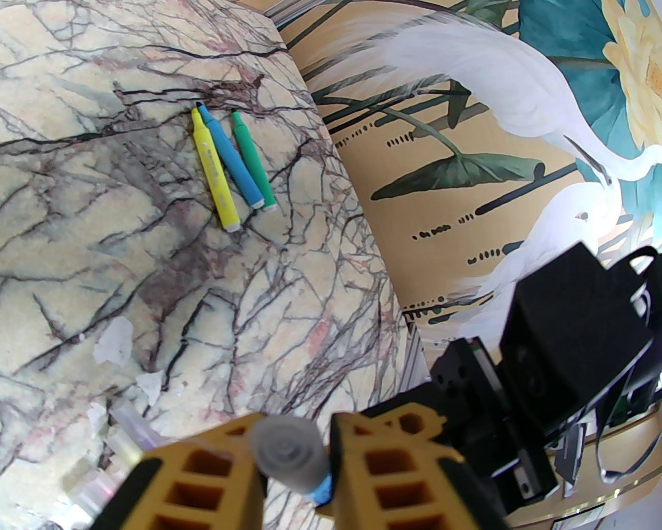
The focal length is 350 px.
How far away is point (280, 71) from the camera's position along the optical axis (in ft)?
1.646

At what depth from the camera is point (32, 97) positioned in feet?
0.518

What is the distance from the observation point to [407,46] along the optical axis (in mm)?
534

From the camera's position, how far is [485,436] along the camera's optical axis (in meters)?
0.111

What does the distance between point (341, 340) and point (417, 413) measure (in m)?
0.297

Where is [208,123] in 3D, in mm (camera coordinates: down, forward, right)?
(-123, 302, -87)

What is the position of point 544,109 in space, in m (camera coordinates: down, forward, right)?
(-0.270, 0.470, 0.457)

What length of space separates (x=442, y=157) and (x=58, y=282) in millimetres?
623

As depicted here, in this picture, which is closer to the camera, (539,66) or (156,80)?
(156,80)

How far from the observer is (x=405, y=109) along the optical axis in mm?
584

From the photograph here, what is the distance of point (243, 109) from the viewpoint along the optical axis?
1.245 ft

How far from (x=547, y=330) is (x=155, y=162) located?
26.9cm

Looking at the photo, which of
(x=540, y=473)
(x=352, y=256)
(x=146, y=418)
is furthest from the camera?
(x=352, y=256)

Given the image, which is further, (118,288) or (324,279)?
(324,279)

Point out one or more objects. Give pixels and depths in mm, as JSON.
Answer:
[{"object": "painted back wall", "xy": [465, 171], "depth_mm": 581}]

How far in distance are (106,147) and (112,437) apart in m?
0.192

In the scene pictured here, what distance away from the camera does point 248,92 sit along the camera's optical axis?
1.311 feet

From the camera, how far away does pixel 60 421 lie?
0.442 ft
